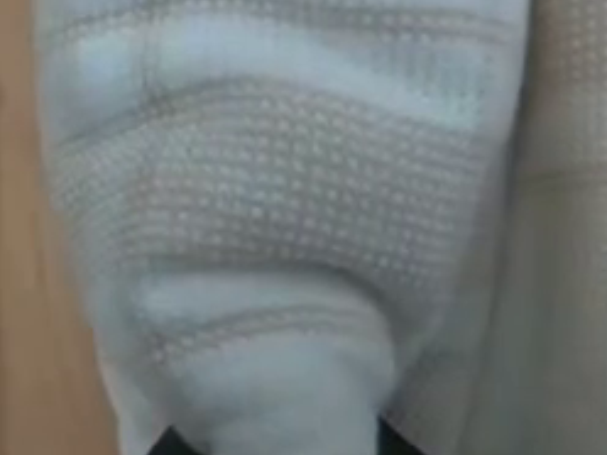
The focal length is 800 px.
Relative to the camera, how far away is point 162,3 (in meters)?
0.098

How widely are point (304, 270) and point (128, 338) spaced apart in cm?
2.2

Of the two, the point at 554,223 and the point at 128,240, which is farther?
the point at 554,223

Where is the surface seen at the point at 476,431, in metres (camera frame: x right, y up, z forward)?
(0.025, -0.030, 0.116)

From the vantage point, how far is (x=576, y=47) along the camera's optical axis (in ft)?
0.372

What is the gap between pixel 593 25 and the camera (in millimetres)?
113

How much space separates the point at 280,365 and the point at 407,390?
29mm

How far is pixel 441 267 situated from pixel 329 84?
26 mm

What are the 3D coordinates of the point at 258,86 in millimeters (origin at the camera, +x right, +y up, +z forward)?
(-5, 16, 93)

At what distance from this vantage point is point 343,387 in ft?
0.289

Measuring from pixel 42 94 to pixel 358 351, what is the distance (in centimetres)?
5.2

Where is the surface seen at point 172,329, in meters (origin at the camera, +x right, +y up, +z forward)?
(-0.015, -0.012, 0.089)

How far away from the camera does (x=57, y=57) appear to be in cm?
10.0

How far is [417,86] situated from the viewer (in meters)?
0.099

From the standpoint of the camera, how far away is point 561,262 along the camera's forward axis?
0.113 m

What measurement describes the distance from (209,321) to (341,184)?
0.86 inches

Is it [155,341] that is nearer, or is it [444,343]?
[155,341]

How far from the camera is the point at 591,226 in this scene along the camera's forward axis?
11.1 cm

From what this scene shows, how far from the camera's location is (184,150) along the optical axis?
9.2 cm

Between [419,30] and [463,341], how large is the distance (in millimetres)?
43

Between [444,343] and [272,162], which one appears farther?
[444,343]
